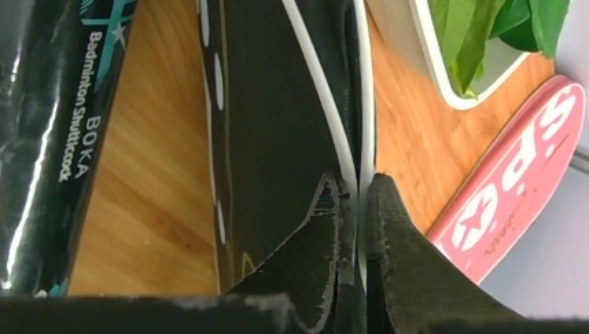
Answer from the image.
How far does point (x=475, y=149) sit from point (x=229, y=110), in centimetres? 52.2 cm
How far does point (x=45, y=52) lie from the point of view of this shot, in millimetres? 228 mm
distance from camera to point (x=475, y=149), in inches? 26.3 in
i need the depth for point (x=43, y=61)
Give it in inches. 9.0 in
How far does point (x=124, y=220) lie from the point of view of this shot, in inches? 14.7 in
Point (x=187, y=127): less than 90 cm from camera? Yes
